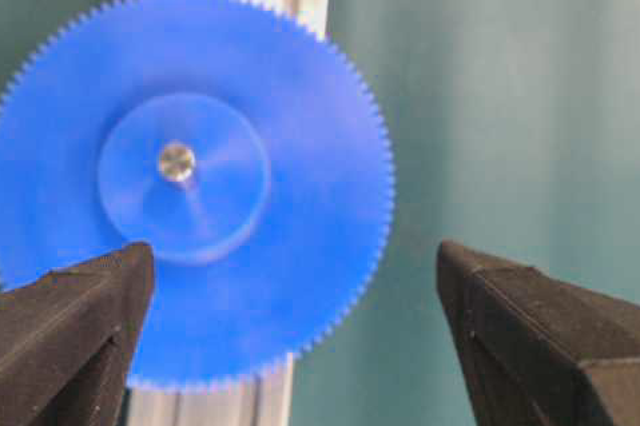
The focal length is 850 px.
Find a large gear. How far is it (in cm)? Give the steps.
Position in the image: (185, 123)
Opposite edges: (27, 63), (353, 303)
Apparent size = √((353 − 27)² + (303 − 63)²) = 405 px
Actual size ≈ 15.0 cm
Distance from the camera = focal length × actual size / apparent size = 850 × 15.0 / 405 = 31.5 cm
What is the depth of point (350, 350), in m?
0.350
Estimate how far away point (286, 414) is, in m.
0.321
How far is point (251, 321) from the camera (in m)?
0.299
